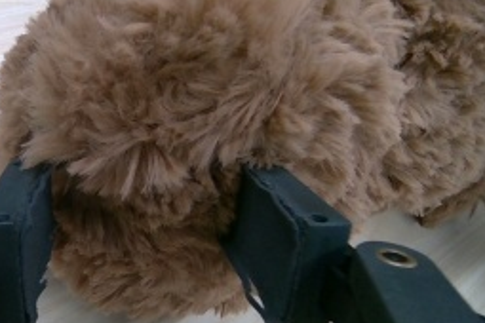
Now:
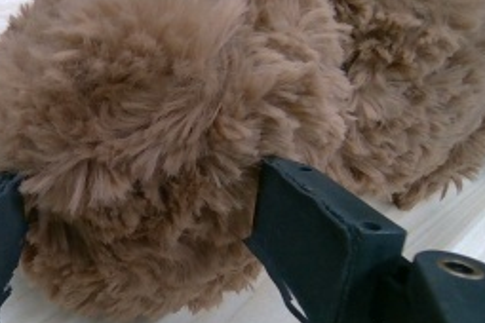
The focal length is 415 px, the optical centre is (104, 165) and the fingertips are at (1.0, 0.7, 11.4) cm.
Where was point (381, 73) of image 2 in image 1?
[432, 78]
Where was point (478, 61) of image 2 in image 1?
out of view
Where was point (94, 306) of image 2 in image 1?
[119, 302]
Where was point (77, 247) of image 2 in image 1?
[112, 236]
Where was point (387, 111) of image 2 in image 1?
[434, 118]
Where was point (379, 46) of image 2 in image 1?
[433, 50]
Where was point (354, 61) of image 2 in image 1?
[405, 64]
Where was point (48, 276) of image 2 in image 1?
[77, 265]
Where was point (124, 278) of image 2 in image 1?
[159, 271]
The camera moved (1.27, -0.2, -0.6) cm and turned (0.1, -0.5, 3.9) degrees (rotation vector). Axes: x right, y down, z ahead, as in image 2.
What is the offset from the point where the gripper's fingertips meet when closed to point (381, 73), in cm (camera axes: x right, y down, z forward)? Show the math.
In image 1: (432, 78)
Lens distortion: small
Corrected for the turn = (432, 78) rotated by (-0.1, 0.5, -3.9) degrees = (431, 56)
Shift in x = 431 - 381 = 50 px
Pixels from centre = 431 - 104 = 327 px
Depth = (focal length · move right - pixels from centre · move ahead) / shift = (415 · 1.27 - 327 · (-0.6)) / 50 = (527.05 - (-196.2)) / 50 = 723.25 / 50 = 14.5 cm
Right of the camera = (x - centre x) · depth / focal length = (381 - 104) · 14.5 / 415 = 9.7 cm
Down from the camera = (y - centre y) · depth / focal length = (73 - 165) · 14.5 / 415 = -3.2 cm
From the fingertips = (right, down, depth) - fingertips = (9.7, -3.2, 14.5) - (1.0, 0.7, 11.4) = (8.7, -3.9, 3.1) cm
Between the fingers? no
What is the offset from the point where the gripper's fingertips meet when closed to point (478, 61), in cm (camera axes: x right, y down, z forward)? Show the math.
In image 1: out of view, so can't triangulate
Estimated depth ≈ 14.2 cm
Right of the camera = (x - centre x) · depth / focal length = (478 - 104) · 14.2 / 415 = 12.8 cm
Down from the camera = (y - centre y) · depth / focal length = (61 - 165) · 14.2 / 415 = -3.6 cm
From the fingertips = (right, down, depth) - fingertips = (12.8, -3.6, 14.2) - (1.0, 0.7, 11.4) = (11.8, -4.3, 2.8) cm
Between the fingers? no
